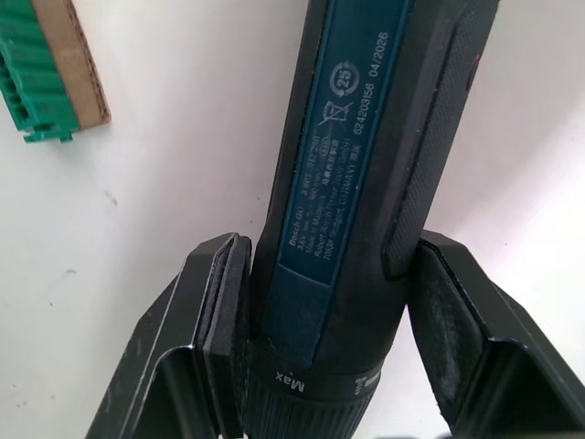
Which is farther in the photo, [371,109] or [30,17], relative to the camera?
[30,17]

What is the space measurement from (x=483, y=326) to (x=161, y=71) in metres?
0.10

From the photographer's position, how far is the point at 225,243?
0.08m

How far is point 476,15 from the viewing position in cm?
6.4

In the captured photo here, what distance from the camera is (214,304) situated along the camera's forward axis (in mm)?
66

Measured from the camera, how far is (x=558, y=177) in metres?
0.09

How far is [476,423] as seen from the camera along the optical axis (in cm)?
6.2

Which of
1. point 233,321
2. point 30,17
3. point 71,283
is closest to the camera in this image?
point 233,321

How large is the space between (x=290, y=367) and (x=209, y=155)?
0.06 m

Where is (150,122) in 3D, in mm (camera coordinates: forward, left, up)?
(107, 44, 29)

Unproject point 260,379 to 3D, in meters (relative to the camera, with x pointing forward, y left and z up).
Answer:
(0.085, 0.009, -0.039)

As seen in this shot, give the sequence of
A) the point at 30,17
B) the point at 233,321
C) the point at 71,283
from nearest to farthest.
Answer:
the point at 233,321 < the point at 30,17 < the point at 71,283

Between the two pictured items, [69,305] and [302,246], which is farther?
[69,305]

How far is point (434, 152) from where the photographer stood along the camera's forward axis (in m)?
0.07

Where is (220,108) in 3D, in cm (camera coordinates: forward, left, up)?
(10.1, 2.2, 3.1)

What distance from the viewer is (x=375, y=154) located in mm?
67

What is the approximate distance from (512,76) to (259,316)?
8.2cm

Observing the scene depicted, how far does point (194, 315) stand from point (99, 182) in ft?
0.26

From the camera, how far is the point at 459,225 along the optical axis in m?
0.10

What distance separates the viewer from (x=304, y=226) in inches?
2.92

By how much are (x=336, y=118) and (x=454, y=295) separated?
40 millimetres

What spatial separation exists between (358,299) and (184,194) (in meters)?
0.07

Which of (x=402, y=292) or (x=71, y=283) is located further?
(x=71, y=283)
